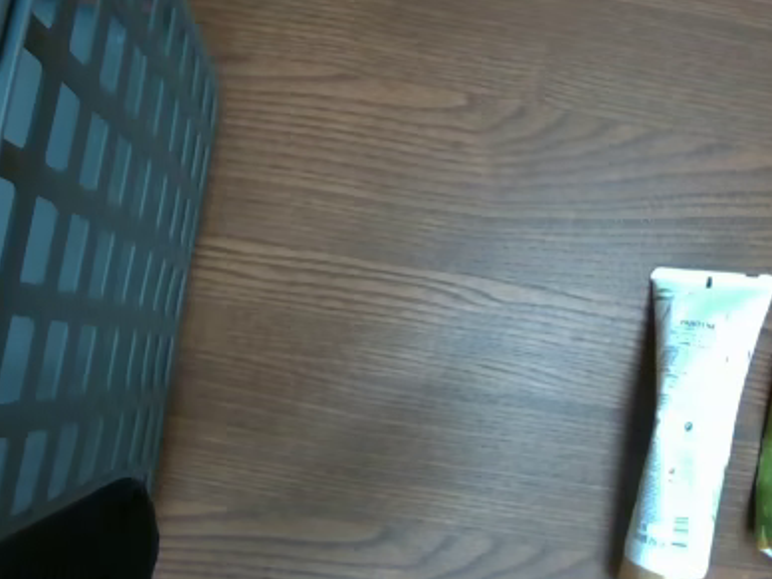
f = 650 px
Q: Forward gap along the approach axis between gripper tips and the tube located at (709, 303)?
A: 28.5 centimeters
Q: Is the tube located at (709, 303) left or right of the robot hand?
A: right
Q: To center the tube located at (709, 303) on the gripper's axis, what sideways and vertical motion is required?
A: 13.9 centimeters to the right, then 11.2 centimeters down
